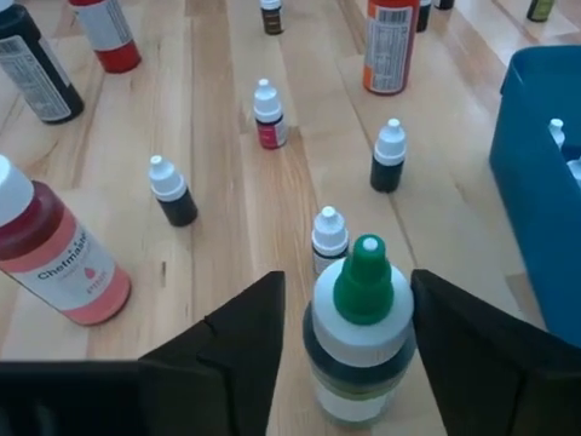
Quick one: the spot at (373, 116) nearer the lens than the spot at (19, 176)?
No
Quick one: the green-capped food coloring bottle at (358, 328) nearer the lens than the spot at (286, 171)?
Yes
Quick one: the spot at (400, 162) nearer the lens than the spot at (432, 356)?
No
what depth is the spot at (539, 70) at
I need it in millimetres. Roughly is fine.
214 mm
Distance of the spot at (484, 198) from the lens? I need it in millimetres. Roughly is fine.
235 mm
